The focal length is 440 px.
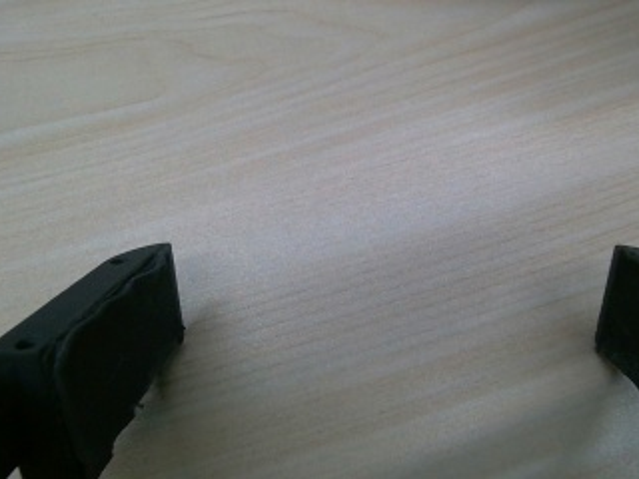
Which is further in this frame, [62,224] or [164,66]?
[164,66]

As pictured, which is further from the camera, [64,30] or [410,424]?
[64,30]

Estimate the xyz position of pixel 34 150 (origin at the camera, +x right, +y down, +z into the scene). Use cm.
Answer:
(-8.1, -2.5, 12.9)

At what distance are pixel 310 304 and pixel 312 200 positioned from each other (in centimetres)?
2.8

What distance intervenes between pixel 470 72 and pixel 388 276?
73 mm

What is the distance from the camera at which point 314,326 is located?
0.329ft

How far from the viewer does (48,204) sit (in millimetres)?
120

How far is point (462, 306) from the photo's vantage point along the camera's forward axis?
0.326ft

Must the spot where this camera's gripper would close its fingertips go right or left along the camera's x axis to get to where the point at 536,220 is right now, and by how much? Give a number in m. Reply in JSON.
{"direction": "right", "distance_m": 0.038}

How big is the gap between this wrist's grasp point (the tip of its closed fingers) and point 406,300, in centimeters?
1.4

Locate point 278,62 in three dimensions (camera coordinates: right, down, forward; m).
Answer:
(-0.013, -0.056, 0.138)

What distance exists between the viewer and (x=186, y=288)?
0.352ft

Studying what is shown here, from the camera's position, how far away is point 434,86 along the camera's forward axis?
13.0cm

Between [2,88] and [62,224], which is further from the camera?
[2,88]

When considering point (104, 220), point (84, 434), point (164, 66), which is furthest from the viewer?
point (164, 66)

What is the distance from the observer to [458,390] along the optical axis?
92mm

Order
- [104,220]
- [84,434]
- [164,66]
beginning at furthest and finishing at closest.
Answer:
[164,66]
[104,220]
[84,434]

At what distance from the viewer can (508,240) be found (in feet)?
0.347

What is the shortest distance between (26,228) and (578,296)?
0.139 metres

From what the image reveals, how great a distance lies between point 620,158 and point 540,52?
0.144 feet

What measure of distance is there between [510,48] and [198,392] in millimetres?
135

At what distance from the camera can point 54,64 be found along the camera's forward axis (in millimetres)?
144

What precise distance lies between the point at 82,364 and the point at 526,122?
0.399 ft

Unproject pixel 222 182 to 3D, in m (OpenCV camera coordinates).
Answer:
(-0.026, -0.015, 0.120)

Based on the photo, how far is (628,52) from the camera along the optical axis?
0.131 meters

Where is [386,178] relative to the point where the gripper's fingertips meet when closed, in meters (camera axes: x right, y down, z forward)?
(0.001, -0.024, 0.004)

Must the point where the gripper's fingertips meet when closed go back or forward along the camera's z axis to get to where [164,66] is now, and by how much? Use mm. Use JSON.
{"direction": "forward", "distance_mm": 28}
